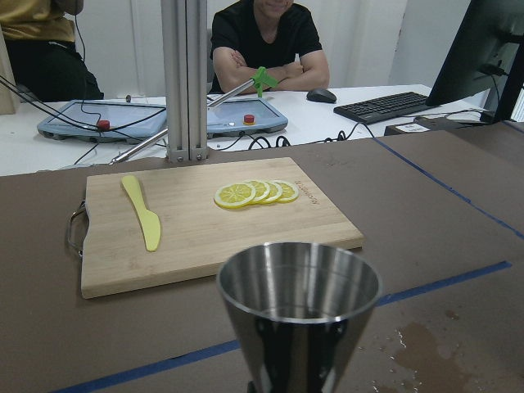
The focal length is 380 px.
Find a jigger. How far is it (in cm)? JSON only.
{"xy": [300, 299], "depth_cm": 15.8}
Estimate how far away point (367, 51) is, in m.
2.437
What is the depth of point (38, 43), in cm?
132.8
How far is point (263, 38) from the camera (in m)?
1.446
